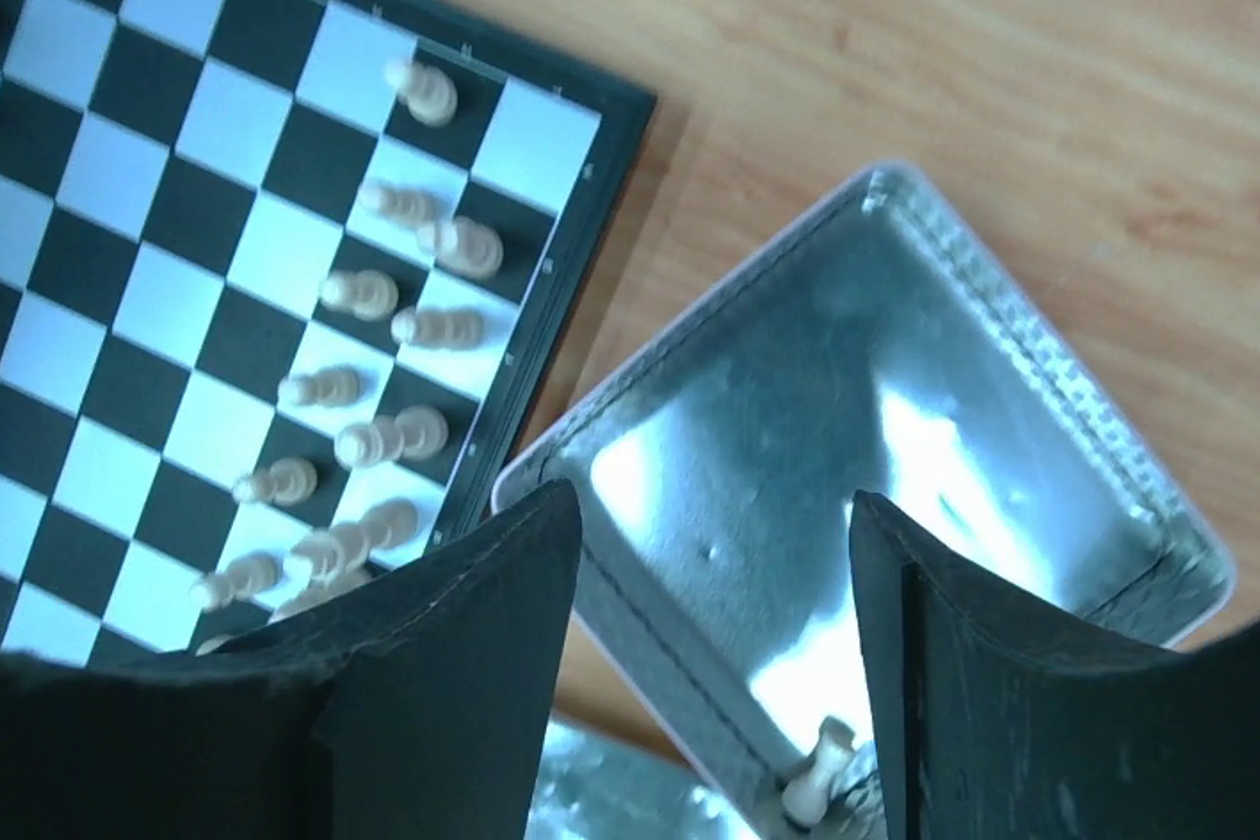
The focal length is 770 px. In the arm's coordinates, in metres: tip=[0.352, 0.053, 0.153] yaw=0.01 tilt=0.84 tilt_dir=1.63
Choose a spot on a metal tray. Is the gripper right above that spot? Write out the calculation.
Metal tray: pixel (867, 369)
Where the gripper would land: (751, 444)
Error right in the image ≈ 0.042 m
Error up in the image ≈ 0.028 m
Image right, in the arm's axes = (cos(yaw), sin(yaw)) = (cos(0.01), sin(0.01)) = (1.000, 0.010)
Image up, in the arm's axes = (-sin(yaw), cos(yaw)) = (-0.010, 1.000)
Move = error right × image right + error up × image up = 0.042 × (1.000, 0.010) + 0.028 × (-0.010, 1.000) = (0.042, 0.028) m
Goal = tip + move = (0.352, 0.053) + (0.042, 0.028) = (0.394, 0.081) m
Length of the move = √(0.042² + 0.028²) = 0.050 m
Lined up (within 0.02 m)? 0.050 ≥ 0.02, so no
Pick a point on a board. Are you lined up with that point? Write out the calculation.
Board: pixel (201, 118)
Where the gripper would land: (751, 444)
Error right in the image ≈ -0.197 m
Error up in the image ≈ 0.120 m
Image right, in the arm's axes = (cos(yaw), sin(yaw)) = (cos(0.01), sin(0.01)) = (1.000, 0.010)
Image up, in the arm's axes = (-sin(yaw), cos(yaw)) = (-0.010, 1.000)
Move = error right × image right + error up × image up = -0.197 × (1.000, 0.010) + 0.120 × (-0.010, 1.000) = (-0.198, 0.118) m
Goal = tip + move = (0.352, 0.053) + (-0.198, 0.118) = (0.154, 0.171) m
Length of the move = √((-0.198)² + 0.118²) = 0.230 m
Lined up (within 0.02 m)? 0.230 ≥ 0.02, so no
